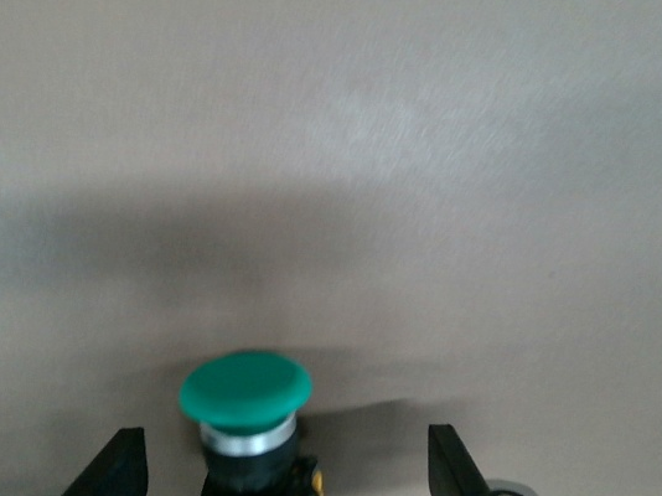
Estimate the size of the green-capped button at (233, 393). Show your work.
Physical size ≈ 3.8 cm
Edge pixels: (180, 393), (310, 393)
Apparent size = 310 - 180 = 130 px
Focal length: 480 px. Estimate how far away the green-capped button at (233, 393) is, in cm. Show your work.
Depth = focal length · physical size / apparent size = 480 · 3.8 / 130 = 14.0 cm
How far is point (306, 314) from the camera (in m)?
0.159
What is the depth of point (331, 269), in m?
0.157
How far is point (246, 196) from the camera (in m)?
0.152
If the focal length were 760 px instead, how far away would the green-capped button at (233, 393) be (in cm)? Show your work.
Depth = focal length · physical size / apparent size = 760 · 3.8 / 130 = 22.2 cm
